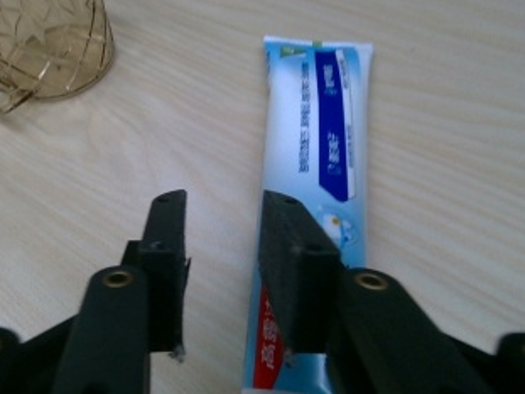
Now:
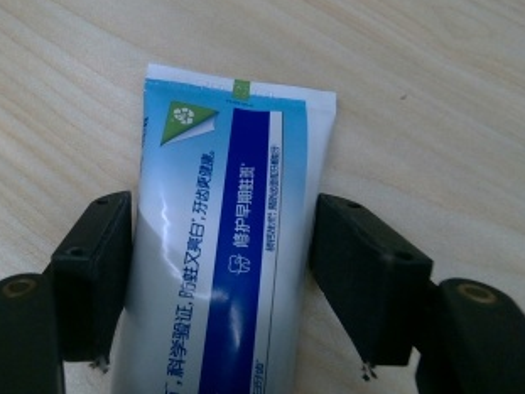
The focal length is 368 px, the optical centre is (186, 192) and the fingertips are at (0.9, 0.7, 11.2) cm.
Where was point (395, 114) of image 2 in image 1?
[407, 57]
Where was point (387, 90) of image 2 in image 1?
[402, 47]
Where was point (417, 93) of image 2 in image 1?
[420, 48]
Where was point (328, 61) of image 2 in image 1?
[365, 35]
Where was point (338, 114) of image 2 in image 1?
[374, 56]
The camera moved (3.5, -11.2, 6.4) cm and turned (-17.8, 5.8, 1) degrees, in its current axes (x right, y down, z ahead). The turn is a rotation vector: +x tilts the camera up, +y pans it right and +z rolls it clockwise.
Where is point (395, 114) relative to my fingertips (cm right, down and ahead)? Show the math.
Same point in image 1: (407, 57)
Lens distortion: small
With the camera's turn undone = (407, 57) rotated by (17.8, -5.8, -1) degrees = (390, -85)
Parallax in y = -85 − 114 = -199 px
Pixels from centre = -85 − 192 = -277 px
Depth = (focal length × move down − pixels from centre × move ahead) ÷ parallax = (368 × (-11.2) − (-277) × 6.4) ÷ (-199) = (-4121.6 − (-1772.8)) ÷ (-199) = -2348.8 ÷ (-199) = 11.8 cm
Right of the camera = (x − centre x) × depth ÷ focal length = (395 − 186) × 11.8 ÷ 368 = 6.7 cm
Down from the camera = (y − centre y) × depth ÷ focal length = (114 − 192) × 11.8 ÷ 368 = -2.5 cm
From the fingertips = (right, down, depth) − fingertips = (6.7, -2.5, 11.8) − (0.9, 0.7, 11.2) = (5.8, -3.2, 0.6) cm
Between the fingers? no
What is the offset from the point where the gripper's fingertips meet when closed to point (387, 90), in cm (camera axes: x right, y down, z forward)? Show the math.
Same point in image 1: (402, 47)
Lens distortion: small
With the camera's turn undone = (402, 47) rotated by (17.8, -5.8, -1) degrees = (386, -99)
Parallax in y = -99 − 90 = -189 px
Pixels from centre = -99 − 192 = -291 px
Depth = (focal length × move down − pixels from centre × move ahead) ÷ parallax = (368 × (-11.2) − (-291) × 6.4) ÷ (-189) = (-4121.6 − (-1862.4)) ÷ (-189) = -2259.2 ÷ (-189) = 12.0 cm
Right of the camera = (x − centre x) × depth ÷ focal length = (387 − 186) × 12.0 ÷ 368 = 6.6 cm
Down from the camera = (y − centre y) × depth ÷ focal length = (90 − 192) × 12.0 ÷ 368 = -3.3 cm
From the fingertips = (right, down, depth) − fingertips = (6.6, -3.3, 12.0) − (0.9, 0.7, 11.2) = (5.7, -4.0, 0.8) cm
Between the fingers? no
